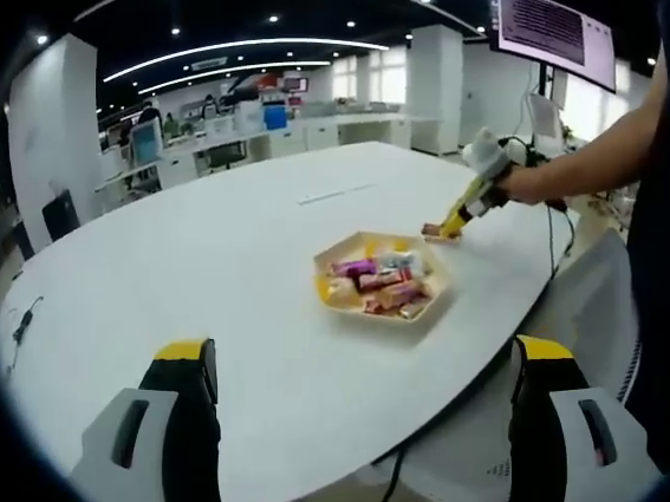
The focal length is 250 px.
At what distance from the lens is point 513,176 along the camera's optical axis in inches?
12.63

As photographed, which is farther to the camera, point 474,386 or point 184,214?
point 184,214

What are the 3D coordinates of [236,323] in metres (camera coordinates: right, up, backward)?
(-0.147, -0.107, -0.341)

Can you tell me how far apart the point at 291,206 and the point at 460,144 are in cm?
499.4

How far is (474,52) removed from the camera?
3171 millimetres

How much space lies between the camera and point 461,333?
297 mm

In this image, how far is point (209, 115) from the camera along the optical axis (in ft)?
14.81

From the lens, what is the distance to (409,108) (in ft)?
13.42

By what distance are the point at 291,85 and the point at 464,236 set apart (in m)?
5.43

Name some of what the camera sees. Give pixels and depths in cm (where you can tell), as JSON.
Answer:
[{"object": "white chair", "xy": [590, 298]}, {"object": "tray", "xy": [379, 289], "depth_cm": 36.9}, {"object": "snack bar", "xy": [433, 232], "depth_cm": 47.8}, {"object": "monitor", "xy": [551, 33]}, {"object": "small cable", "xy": [23, 325]}]

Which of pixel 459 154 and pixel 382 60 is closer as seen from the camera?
pixel 459 154

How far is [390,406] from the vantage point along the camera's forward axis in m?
0.23

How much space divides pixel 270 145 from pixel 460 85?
3690 millimetres

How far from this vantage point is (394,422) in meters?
0.21

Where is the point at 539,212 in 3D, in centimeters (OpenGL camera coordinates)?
(63.0, 11.3, -57.7)

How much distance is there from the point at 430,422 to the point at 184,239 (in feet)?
2.07

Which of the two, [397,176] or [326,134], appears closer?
[397,176]

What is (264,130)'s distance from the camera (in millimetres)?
2371
